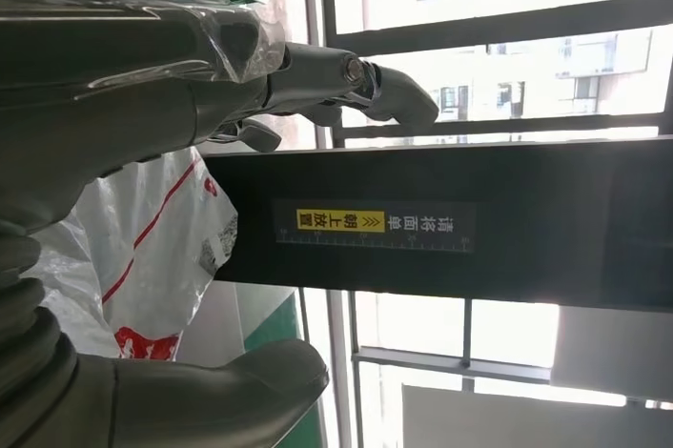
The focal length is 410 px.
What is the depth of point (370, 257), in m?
0.422
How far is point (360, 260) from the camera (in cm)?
42.7
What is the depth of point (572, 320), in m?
1.485
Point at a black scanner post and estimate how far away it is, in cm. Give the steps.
Pixel: (497, 225)
Opposite edges: (469, 146), (469, 297)
Apparent size = 297 - 146 = 151 px
True size ≈ 14.3 cm
Distance from the camera = focal length · true size / apparent size = 410 · 14.3 / 151 = 38.8 cm
